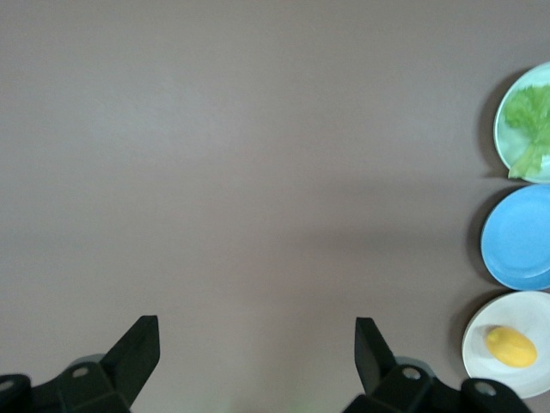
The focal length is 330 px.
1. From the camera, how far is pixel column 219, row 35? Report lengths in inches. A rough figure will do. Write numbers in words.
Twenty-two inches.
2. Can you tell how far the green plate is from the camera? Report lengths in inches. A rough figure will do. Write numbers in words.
Twenty-three inches.
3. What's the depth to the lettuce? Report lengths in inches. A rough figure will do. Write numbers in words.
Twenty-two inches.
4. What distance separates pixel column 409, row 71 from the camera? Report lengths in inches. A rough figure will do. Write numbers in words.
Twenty-two inches.
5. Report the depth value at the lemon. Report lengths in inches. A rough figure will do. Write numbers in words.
Twenty-four inches.
